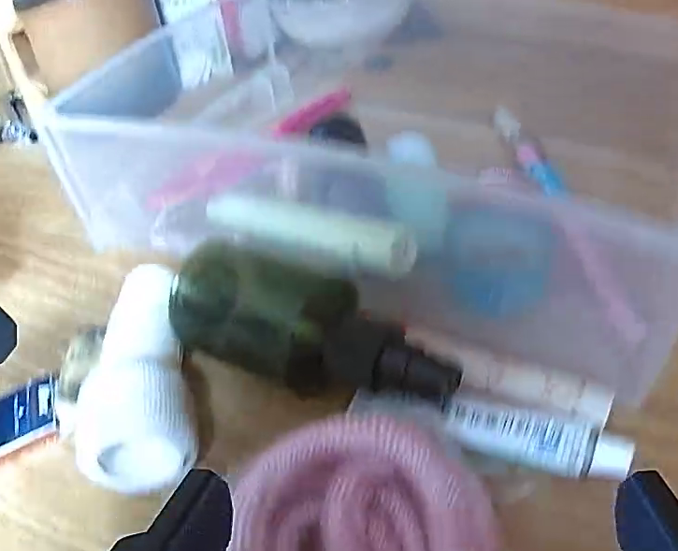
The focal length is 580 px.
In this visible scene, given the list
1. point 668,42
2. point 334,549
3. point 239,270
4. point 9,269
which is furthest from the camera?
point 9,269

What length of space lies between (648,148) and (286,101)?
208mm

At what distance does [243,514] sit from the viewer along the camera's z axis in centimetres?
13.7

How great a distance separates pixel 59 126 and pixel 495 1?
0.20m

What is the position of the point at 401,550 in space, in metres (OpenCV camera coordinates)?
(0.014, 0.065, 0.126)

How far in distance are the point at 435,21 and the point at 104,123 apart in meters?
0.17

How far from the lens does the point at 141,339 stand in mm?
183

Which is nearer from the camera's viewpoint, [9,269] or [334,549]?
[334,549]

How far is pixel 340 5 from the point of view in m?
0.29

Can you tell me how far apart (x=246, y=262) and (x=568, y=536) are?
0.418ft

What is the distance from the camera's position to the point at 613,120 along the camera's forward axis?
0.823 ft

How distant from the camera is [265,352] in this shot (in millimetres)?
170

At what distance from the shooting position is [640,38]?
0.713 ft

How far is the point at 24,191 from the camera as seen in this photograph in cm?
33.8

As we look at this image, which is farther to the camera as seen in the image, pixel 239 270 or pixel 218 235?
pixel 218 235

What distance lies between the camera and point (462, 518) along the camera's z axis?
131mm

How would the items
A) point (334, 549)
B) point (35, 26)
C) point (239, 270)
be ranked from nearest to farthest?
point (334, 549)
point (239, 270)
point (35, 26)

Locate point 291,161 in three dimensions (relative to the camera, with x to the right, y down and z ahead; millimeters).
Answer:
(-14, -32, 161)

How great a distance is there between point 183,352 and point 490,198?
12.8cm

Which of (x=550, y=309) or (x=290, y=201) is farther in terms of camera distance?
(x=290, y=201)

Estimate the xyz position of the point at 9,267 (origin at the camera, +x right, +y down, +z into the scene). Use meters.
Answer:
(-0.181, -0.009, 0.279)

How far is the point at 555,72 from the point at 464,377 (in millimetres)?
166

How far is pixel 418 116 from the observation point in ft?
0.99
